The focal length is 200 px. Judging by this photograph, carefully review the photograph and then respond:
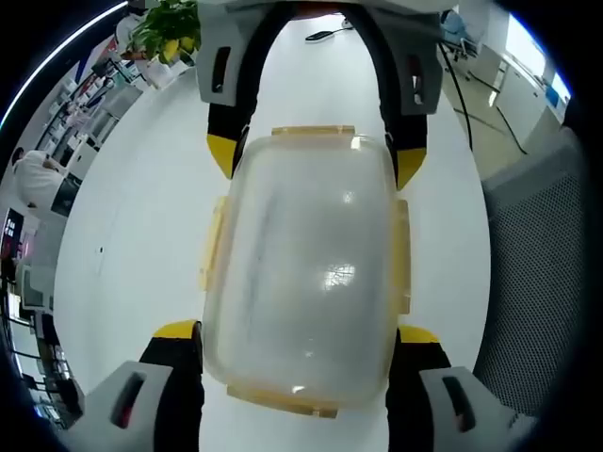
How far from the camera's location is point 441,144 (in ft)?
0.626

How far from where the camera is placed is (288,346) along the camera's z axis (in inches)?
4.69

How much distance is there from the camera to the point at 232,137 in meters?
0.103

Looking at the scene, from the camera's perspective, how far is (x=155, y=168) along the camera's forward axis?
0.890 ft

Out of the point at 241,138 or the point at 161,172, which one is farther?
the point at 161,172

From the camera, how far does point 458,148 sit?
0.185 metres

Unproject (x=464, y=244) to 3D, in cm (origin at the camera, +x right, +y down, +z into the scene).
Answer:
(16.8, 1.1, 15.1)

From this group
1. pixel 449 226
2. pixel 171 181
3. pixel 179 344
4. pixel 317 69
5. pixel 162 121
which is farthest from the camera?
pixel 162 121

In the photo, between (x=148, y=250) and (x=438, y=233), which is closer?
(x=438, y=233)

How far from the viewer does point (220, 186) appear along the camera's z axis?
0.221 metres

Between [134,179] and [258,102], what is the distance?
0.280m

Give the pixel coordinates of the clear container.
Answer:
(306, 282)

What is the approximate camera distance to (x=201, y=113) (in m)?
0.299

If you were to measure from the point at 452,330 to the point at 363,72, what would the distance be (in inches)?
16.28

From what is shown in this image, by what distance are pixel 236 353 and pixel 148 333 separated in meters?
0.166

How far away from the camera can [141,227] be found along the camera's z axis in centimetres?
23.2

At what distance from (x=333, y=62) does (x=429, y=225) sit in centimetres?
36.7

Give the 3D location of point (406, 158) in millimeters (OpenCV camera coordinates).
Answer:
(65, -45, 102)

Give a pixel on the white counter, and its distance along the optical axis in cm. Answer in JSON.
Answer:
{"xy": [141, 235], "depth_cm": 22.7}
